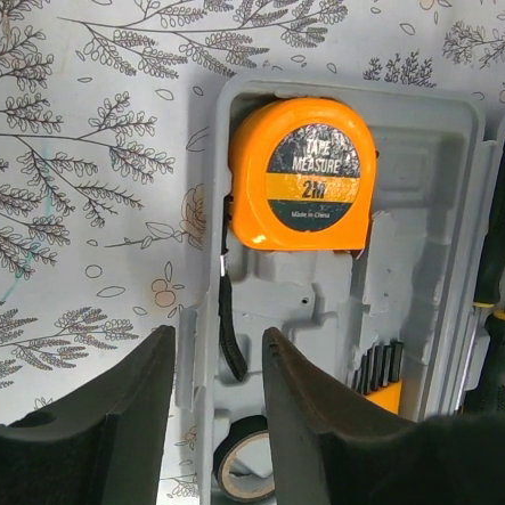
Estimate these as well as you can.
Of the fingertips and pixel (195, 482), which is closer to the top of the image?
the fingertips
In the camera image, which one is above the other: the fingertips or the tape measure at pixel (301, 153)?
the tape measure at pixel (301, 153)
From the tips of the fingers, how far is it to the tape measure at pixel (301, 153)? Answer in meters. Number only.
0.076
